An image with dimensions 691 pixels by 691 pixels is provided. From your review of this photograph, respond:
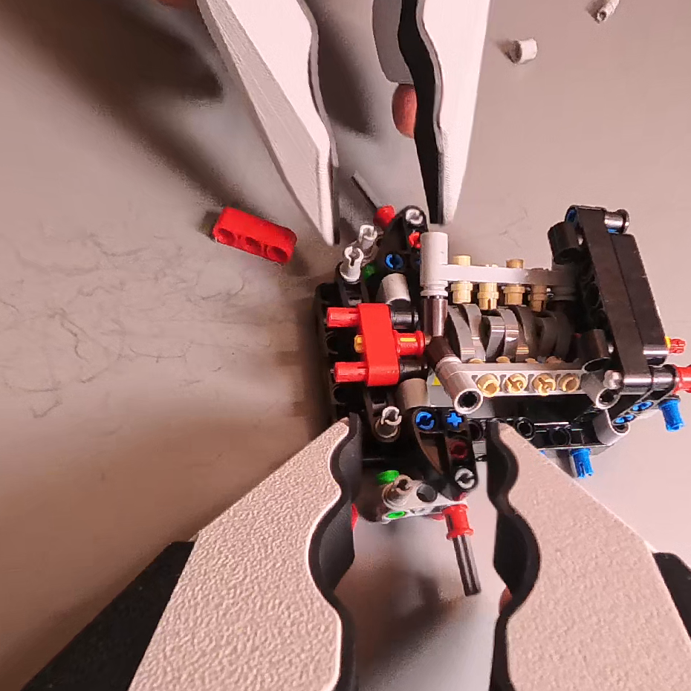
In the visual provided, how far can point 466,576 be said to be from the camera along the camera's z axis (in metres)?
0.143

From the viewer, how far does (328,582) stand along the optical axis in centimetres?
9.6

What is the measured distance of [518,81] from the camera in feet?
0.867

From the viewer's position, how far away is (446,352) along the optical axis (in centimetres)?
14.4

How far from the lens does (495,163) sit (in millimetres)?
239

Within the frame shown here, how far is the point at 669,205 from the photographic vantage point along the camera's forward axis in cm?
24.3

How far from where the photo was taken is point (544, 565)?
82 mm

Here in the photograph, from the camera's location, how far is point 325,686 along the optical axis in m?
0.065

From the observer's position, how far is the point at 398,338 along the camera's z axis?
0.499 ft
